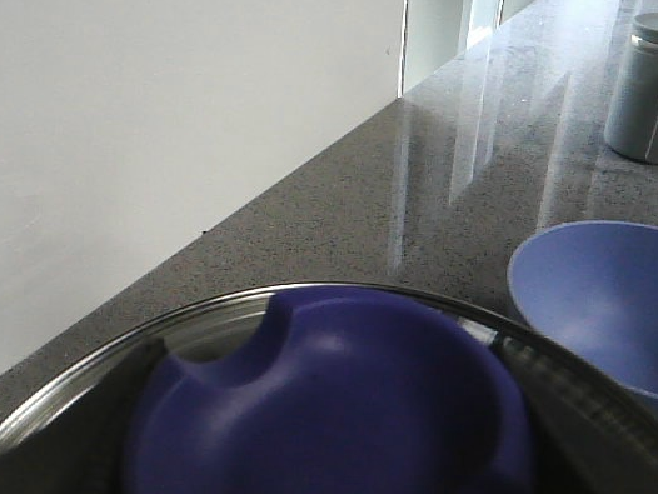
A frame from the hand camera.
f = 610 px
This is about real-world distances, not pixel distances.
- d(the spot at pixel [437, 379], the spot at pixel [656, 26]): 58.9 centimeters
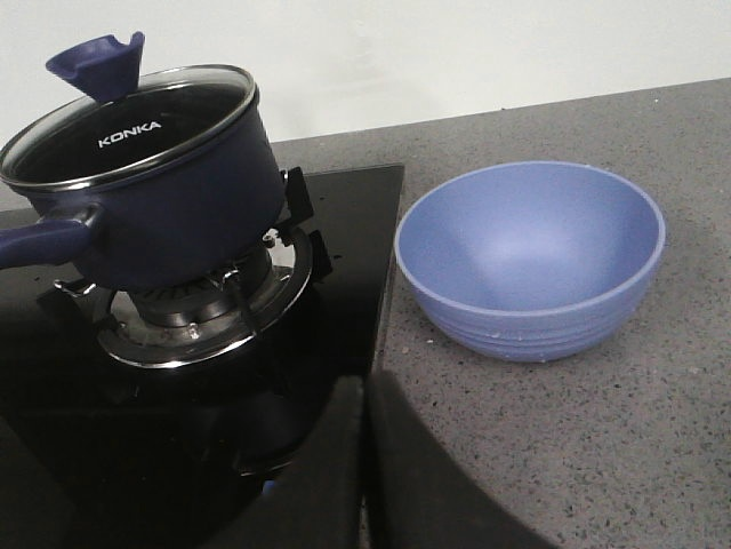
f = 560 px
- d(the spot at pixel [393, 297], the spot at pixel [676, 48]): 39.8 centimeters
